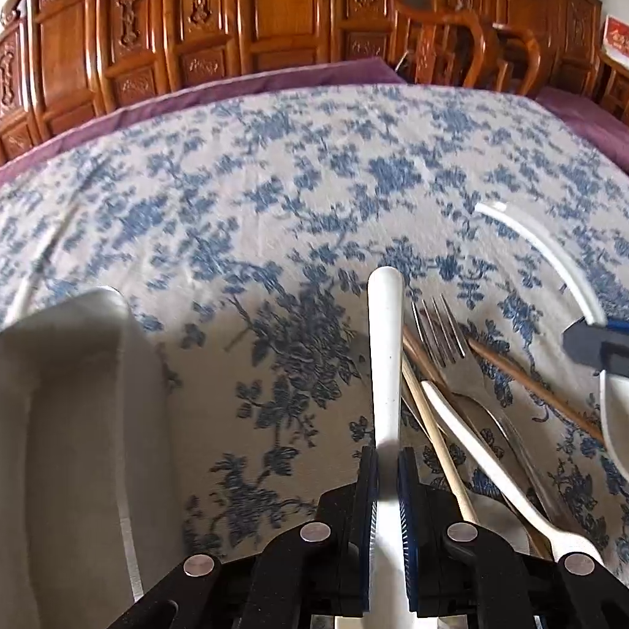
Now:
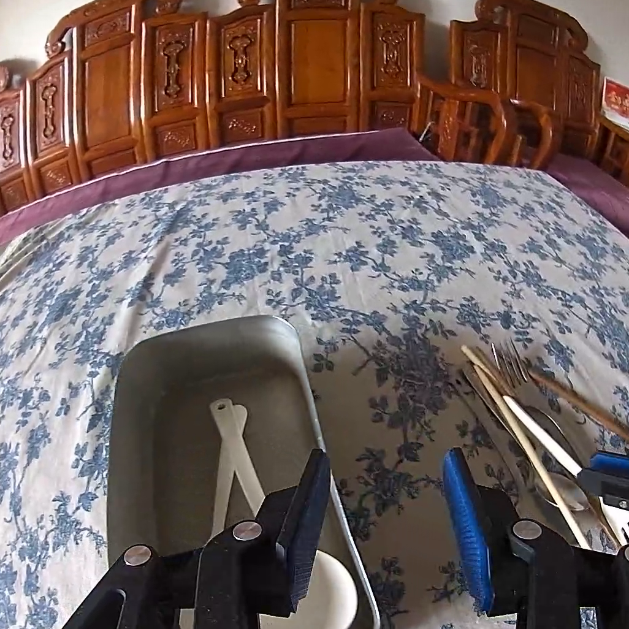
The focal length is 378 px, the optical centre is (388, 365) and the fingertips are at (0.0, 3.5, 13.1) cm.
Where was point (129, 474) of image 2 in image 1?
out of view
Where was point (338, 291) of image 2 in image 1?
[233, 239]
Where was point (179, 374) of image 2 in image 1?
[44, 362]
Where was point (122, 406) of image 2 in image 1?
out of view
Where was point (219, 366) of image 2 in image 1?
[81, 347]
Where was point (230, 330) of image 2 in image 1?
[73, 309]
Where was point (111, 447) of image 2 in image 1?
out of view
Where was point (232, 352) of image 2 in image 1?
[84, 332]
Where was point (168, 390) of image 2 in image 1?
[41, 380]
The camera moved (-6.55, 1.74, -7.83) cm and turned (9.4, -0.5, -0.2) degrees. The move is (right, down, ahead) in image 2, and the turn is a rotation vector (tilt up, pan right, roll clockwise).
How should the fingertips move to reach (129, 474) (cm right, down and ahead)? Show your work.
In image 1: out of view, so can't triangulate
Depth by eye ≈ 17.3 cm
Right of the camera ≈ -14.9 cm
Down from the camera ≈ 6.3 cm
Offset = (right, down, depth) - fingertips = (-14.9, 6.3, 17.3) - (0.0, 3.5, 13.1) = (-14.9, 2.8, 4.2) cm
Would closing now pinch that exact spot? no
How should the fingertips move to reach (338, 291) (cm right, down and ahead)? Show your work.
In image 1: (233, 239)
Lens distortion: too large to triangulate
Depth by eye ≈ 34.0 cm
Right of the camera = (x - centre x) · depth / focal length = (338 - 388) · 34.0 / 378 = -4.5 cm
Down from the camera = (y - centre y) · depth / focal length = (291 - 365) · 34.0 / 378 = -6.7 cm
Offset = (right, down, depth) - fingertips = (-4.5, -6.7, 34.0) - (0.0, 3.5, 13.1) = (-4.5, -10.2, 20.9) cm
Would closing now pinch that exact spot? no
